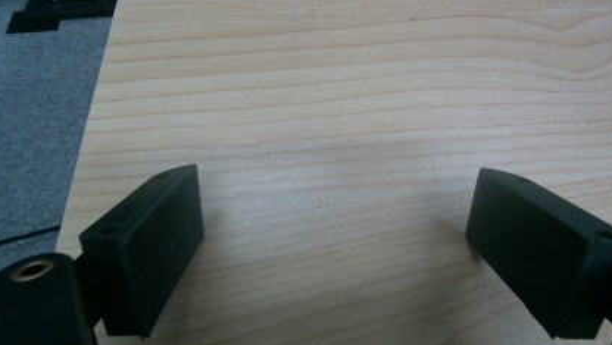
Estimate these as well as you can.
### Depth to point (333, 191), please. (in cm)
11.3 centimetres.

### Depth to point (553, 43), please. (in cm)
14.2 centimetres.

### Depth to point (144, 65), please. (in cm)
13.7 centimetres.

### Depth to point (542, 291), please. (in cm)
6.8 centimetres.

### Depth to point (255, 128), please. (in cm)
12.3 centimetres.

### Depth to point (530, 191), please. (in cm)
7.4 centimetres.

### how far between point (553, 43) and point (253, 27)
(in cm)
13.5 centimetres.

